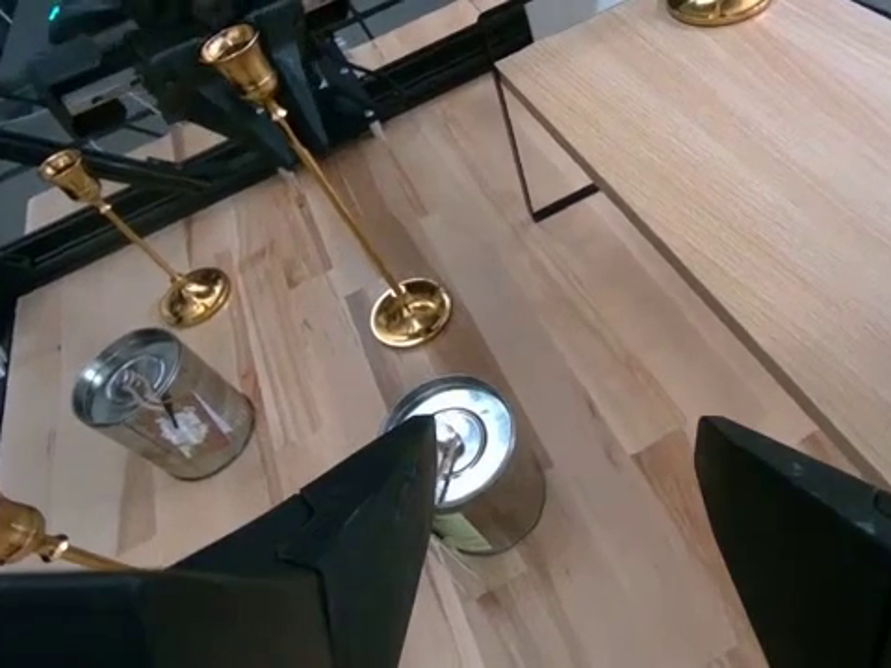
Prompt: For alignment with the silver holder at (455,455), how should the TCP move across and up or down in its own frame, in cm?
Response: The gripper should go 4.5 centimetres to the left and 11.0 centimetres down.

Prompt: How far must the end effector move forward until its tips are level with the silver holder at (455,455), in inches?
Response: Roughly 6.8 inches.

